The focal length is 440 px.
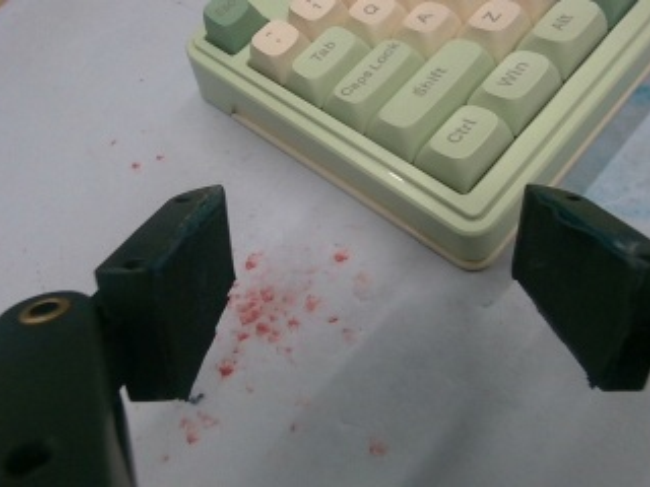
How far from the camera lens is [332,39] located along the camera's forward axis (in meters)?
0.145

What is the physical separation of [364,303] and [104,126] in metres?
0.163

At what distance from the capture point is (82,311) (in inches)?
2.91

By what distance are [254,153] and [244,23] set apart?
4.7cm

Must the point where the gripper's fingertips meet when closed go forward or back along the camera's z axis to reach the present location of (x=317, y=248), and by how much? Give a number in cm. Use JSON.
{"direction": "forward", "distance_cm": 4.2}

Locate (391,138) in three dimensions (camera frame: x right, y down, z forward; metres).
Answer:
(0.019, -0.030, 0.126)

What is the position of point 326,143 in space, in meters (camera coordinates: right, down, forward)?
(0.001, -0.031, 0.138)

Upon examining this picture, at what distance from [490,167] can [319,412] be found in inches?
3.27

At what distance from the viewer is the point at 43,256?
189 millimetres

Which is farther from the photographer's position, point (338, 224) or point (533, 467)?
point (338, 224)

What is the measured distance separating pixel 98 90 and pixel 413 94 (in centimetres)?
18.3

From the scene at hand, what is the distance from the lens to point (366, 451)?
115mm

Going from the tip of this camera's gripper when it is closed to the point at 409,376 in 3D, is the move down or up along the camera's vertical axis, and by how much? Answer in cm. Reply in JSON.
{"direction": "down", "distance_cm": 4.1}

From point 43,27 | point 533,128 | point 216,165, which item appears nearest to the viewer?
point 533,128

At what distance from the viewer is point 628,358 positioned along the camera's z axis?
0.245 ft

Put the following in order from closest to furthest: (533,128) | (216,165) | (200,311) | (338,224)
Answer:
(200,311) < (533,128) < (338,224) < (216,165)

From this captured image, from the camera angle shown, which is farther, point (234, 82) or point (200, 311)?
point (234, 82)

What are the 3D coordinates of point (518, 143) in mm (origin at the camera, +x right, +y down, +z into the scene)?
(53, -27, 117)

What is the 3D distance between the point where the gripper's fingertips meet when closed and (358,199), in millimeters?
45

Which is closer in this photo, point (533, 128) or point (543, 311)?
point (543, 311)

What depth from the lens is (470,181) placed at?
11.6 centimetres

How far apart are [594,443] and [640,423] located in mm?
12

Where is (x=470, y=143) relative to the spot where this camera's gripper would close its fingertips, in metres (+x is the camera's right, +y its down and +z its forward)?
(0.027, -0.022, 0.007)

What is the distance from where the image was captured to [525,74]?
118 millimetres

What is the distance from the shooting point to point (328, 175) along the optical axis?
15.7cm

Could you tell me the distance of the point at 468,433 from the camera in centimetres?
10.9
